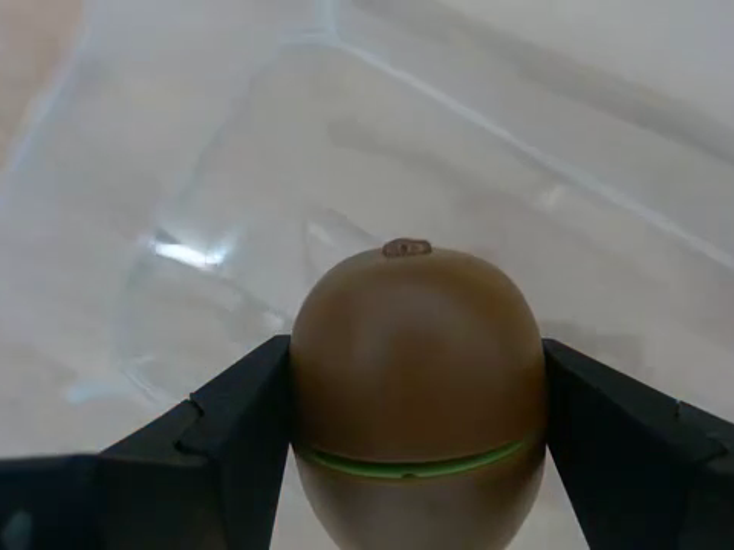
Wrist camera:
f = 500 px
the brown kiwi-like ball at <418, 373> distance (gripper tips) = 2.8 centimeters
